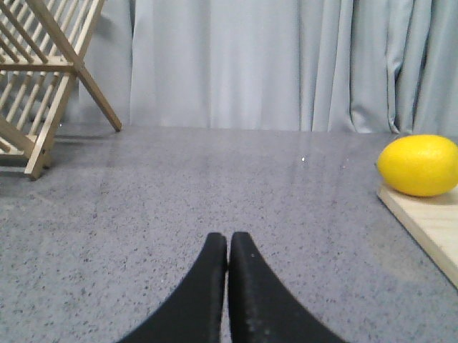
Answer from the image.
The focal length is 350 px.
### Would a small leftward step of the gripper, as seen by the wrist camera, shrink its side-to-side gap to the lemon @ 417,164?
no

### To tow the lemon @ 417,164 closer to the centre of the photo, which side of it should the rope be tied to, left or right?
left

